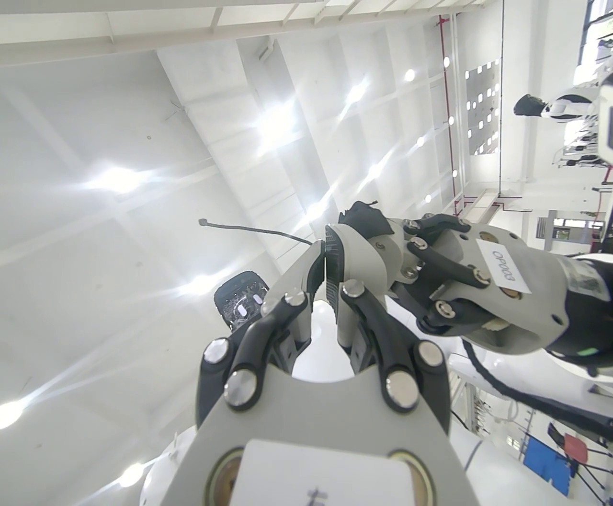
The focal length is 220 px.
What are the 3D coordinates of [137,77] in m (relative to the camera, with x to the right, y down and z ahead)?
(-1.802, -1.530, 2.049)

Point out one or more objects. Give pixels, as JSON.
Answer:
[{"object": "zip tie", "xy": [259, 230]}]

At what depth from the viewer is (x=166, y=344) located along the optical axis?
252.9 cm

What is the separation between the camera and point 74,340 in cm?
202.2

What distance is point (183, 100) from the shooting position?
6.675ft

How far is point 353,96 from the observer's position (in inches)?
130.85

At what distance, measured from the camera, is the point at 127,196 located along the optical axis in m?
2.065

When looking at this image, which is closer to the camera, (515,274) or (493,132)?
(515,274)

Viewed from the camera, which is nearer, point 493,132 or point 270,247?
point 270,247

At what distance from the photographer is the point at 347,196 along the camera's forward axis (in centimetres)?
367.4

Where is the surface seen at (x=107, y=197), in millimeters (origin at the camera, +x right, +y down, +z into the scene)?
(-2008, -367, 1978)

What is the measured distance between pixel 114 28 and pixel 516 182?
719.7cm

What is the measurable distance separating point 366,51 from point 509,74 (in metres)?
3.230

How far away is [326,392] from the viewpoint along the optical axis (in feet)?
0.207

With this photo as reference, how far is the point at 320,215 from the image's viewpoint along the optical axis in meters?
3.452

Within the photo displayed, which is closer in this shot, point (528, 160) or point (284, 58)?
point (284, 58)

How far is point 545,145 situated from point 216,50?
627.2 cm

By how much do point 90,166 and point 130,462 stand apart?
3.266 m
